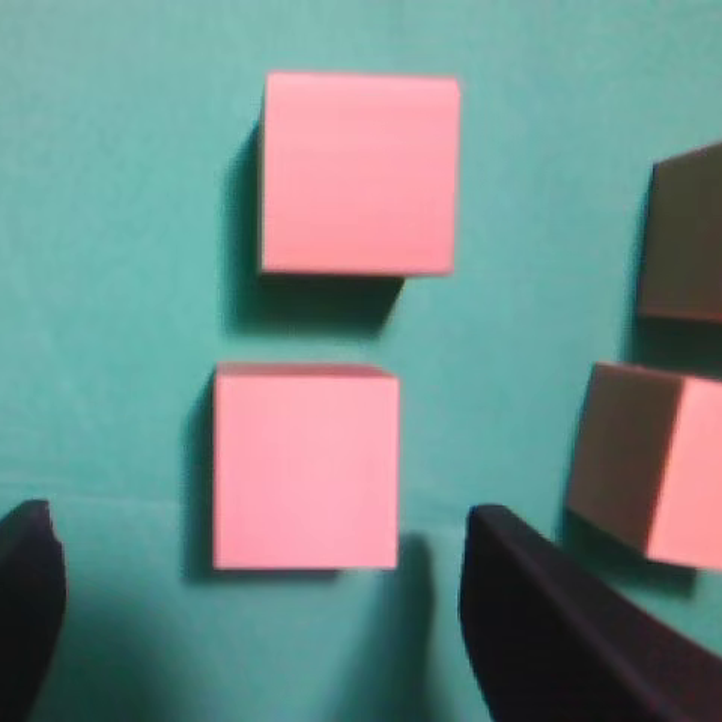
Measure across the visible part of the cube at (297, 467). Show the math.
True span ≈ 3.0 cm
Edges: (211, 467), (399, 467)
Apparent span = 399 - 211 = 188 px
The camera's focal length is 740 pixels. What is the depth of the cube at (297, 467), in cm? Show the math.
Distance = focal length · true span / apparent span = 740 · 3.0 / 188 = 11.8 cm
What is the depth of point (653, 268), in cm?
14.3
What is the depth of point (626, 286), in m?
0.15
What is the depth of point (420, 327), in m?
0.15
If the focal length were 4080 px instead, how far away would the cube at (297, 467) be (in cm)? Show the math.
Distance = focal length · true span / apparent span = 4080 · 3.0 / 188 = 65.1 cm
